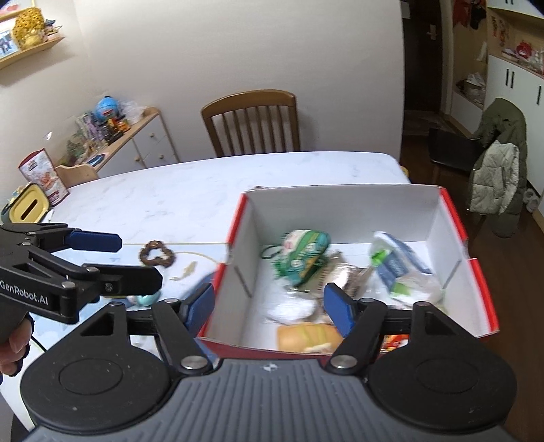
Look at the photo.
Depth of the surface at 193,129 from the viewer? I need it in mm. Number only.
1284
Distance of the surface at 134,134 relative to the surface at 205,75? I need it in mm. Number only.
445
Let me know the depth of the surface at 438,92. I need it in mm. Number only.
2147
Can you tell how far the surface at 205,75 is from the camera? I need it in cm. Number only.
106.3
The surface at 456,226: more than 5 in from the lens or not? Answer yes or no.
Yes
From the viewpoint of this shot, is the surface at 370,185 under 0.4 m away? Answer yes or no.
Yes
